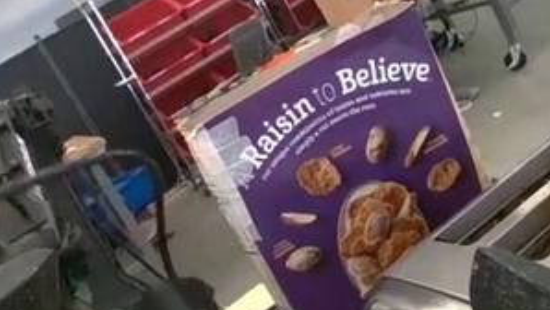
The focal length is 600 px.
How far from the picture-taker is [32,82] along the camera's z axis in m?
4.209

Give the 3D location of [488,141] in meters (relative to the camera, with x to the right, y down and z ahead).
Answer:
(0.965, -0.061, 2.876)

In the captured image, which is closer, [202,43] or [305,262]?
[305,262]

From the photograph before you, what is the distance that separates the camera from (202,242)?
3.623 m

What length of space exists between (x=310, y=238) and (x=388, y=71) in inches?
5.61

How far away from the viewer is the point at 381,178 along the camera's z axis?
0.486 m

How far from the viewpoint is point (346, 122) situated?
46.4 centimetres

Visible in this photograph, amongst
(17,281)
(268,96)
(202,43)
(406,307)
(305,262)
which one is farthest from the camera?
(202,43)

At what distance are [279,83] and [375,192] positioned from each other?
0.122 m

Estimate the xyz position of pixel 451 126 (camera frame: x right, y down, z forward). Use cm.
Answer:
(13.8, -2.2, 49.5)

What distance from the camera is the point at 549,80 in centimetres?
317.4

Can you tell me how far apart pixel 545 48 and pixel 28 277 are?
3.888m

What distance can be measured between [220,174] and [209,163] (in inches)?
0.46

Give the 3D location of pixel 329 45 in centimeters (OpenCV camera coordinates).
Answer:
(3.9, -8.1, 45.4)

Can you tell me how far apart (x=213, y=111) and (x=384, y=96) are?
0.432 feet

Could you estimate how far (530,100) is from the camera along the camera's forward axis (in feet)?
10.022

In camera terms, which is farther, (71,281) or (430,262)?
(71,281)

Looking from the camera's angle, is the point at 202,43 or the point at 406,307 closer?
the point at 406,307

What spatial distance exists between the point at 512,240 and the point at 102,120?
428.7 cm

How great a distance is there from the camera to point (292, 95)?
445 mm

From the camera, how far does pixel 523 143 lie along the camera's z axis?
268.5cm

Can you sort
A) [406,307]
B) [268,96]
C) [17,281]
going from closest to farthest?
[17,281] < [406,307] < [268,96]

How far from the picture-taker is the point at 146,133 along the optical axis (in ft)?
14.758
